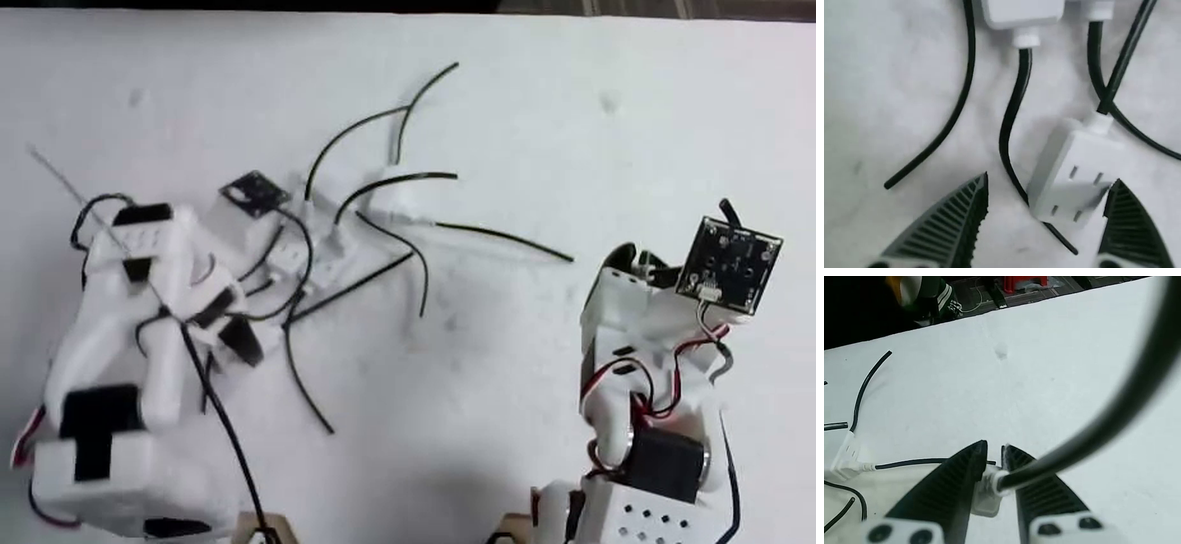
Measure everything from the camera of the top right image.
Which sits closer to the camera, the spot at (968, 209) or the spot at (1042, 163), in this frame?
The spot at (968, 209).
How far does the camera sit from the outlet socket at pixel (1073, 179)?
About 12.7cm.
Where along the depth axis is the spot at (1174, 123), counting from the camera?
About 12.4cm.
